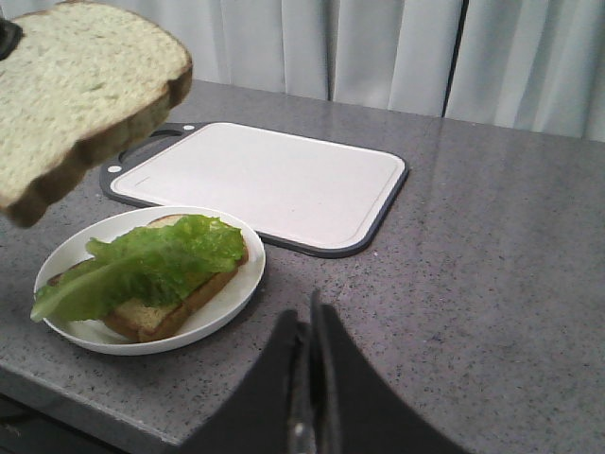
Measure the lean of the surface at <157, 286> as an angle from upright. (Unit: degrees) 54
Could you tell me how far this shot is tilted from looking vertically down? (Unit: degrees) 56
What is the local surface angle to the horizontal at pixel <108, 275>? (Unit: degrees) 53
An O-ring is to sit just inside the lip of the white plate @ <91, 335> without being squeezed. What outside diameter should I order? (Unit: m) 0.18
